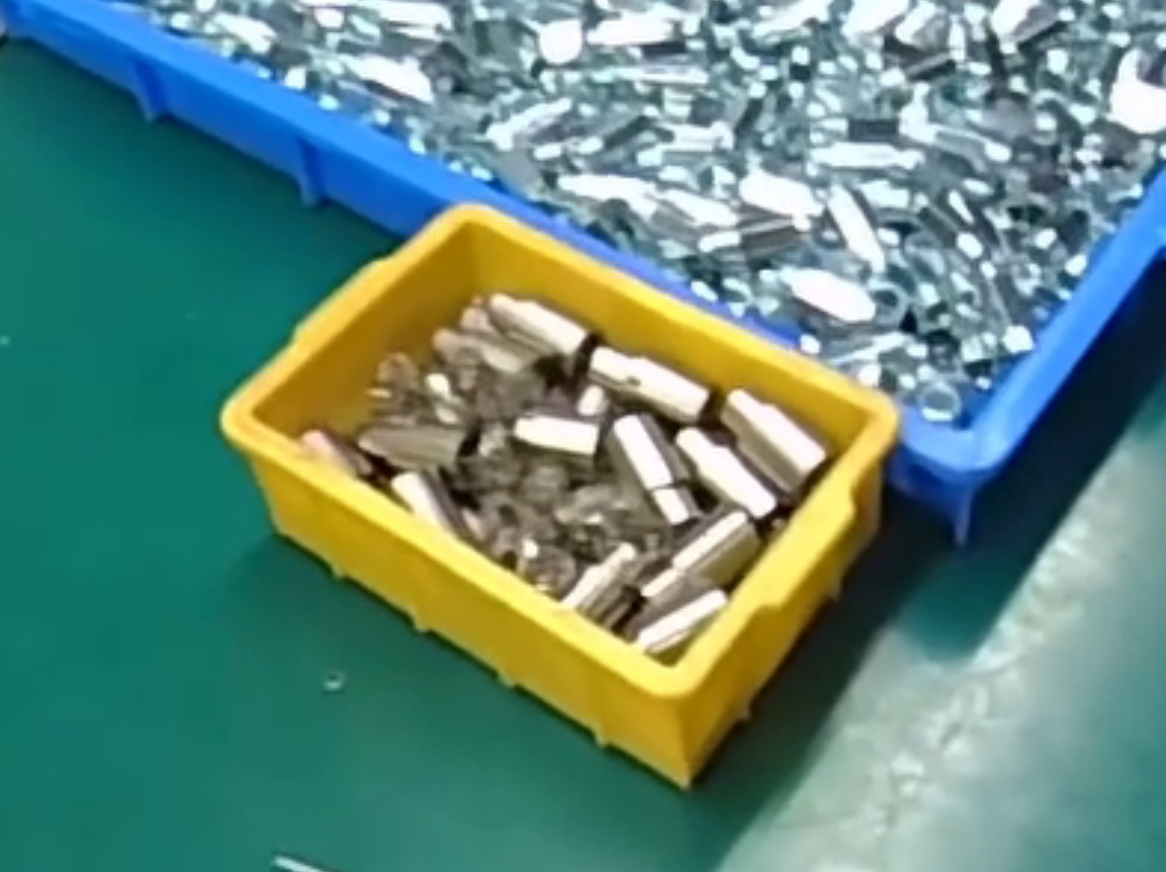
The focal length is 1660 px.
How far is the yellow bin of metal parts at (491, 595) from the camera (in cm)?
44.0
